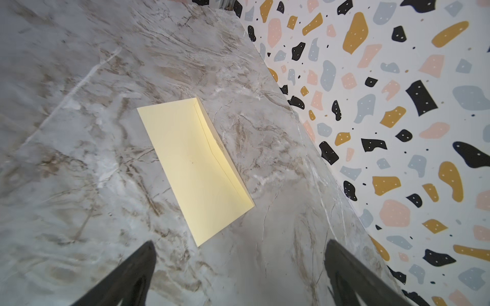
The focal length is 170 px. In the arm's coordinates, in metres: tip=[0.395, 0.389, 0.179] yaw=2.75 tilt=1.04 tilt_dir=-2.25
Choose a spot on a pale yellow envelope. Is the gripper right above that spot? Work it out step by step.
Pale yellow envelope: pixel (213, 196)
Where the gripper would land: (183, 252)
Offset right in the picture ≈ 0.035 m
Offset up in the picture ≈ 0.073 m
Picture right, in the arm's axes = (cos(yaw), sin(yaw)) = (cos(2.75), sin(2.75)) = (-0.924, 0.382)
Picture up, in the arm's axes = (-sin(yaw), cos(yaw)) = (-0.382, -0.924)
Move = offset right · picture right + offset up · picture up = 0.035 · (-0.924, 0.382) + 0.073 · (-0.382, -0.924) = (-0.060, -0.054) m
Goal = tip + move = (0.395, 0.389) + (-0.060, -0.054) = (0.335, 0.335) m
Length of the move = √((-0.060)² + (-0.054)²) = 0.081 m
Lined up (within 0.02 m)? 0.081 ≥ 0.02, so no
